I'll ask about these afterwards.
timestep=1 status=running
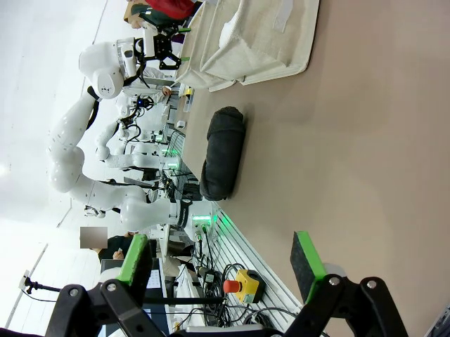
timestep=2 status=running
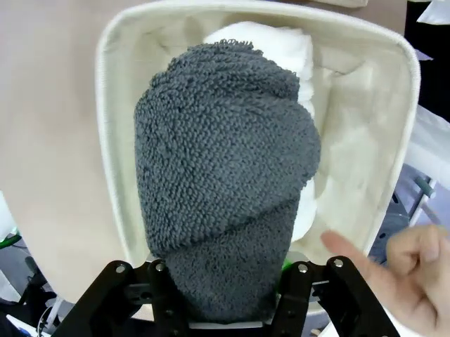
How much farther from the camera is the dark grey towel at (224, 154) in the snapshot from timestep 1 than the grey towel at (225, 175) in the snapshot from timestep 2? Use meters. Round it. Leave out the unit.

0.46

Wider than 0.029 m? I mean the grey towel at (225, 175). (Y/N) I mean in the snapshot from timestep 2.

Y

